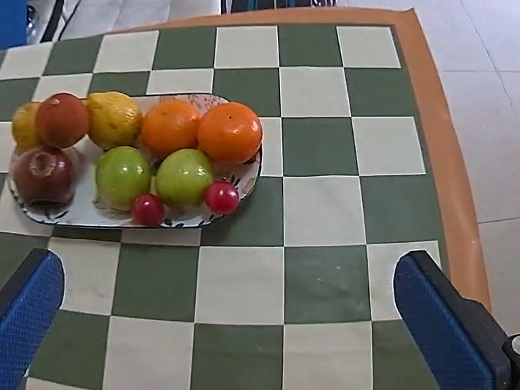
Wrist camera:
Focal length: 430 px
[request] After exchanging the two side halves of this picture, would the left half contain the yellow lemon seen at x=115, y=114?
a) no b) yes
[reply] a) no
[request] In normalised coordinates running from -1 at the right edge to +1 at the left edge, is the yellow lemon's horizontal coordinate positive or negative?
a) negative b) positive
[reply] b) positive
